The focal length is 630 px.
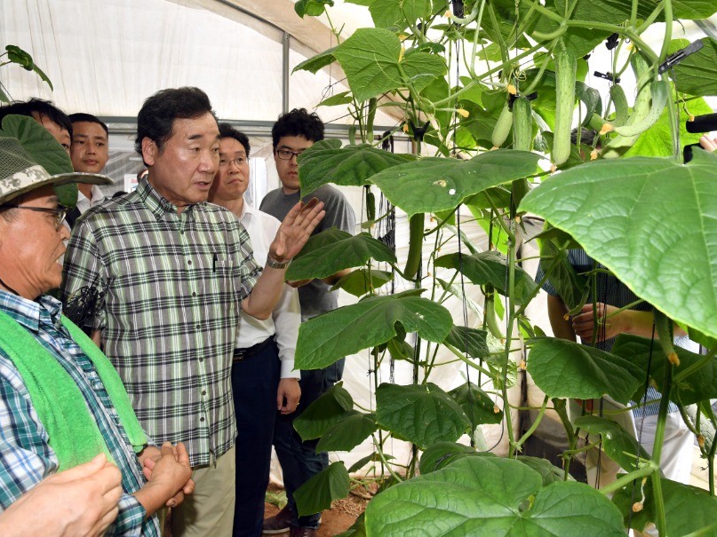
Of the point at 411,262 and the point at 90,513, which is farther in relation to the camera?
the point at 411,262

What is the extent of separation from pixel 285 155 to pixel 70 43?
5.00ft

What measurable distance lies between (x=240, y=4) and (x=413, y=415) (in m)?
2.91

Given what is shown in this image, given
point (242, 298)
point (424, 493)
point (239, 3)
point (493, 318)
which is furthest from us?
point (239, 3)

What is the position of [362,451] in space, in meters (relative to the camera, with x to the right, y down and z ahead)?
(0.02, 1.10, 3.81)

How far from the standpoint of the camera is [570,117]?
0.75m

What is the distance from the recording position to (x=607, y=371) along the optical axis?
2.97 ft

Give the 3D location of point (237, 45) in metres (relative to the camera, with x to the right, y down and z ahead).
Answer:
(-0.68, -1.25, 3.58)

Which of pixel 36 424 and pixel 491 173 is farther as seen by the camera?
pixel 36 424

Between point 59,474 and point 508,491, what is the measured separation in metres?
0.65

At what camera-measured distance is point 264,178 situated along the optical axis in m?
3.68

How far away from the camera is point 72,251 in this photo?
1.71m

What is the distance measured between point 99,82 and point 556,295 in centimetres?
266

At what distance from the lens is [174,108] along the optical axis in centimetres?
184

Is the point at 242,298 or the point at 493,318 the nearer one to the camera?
the point at 493,318

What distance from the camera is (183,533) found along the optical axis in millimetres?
1979

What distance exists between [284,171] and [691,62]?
2.03 m

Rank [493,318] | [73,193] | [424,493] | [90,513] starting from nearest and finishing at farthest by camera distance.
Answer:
1. [424,493]
2. [90,513]
3. [493,318]
4. [73,193]

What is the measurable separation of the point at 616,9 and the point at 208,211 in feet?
4.59

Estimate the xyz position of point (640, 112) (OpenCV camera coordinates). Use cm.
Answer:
(30, -17, 67)

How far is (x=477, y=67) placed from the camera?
1995 mm

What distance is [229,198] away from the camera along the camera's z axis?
2515 millimetres

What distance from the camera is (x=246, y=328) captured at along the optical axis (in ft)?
7.27
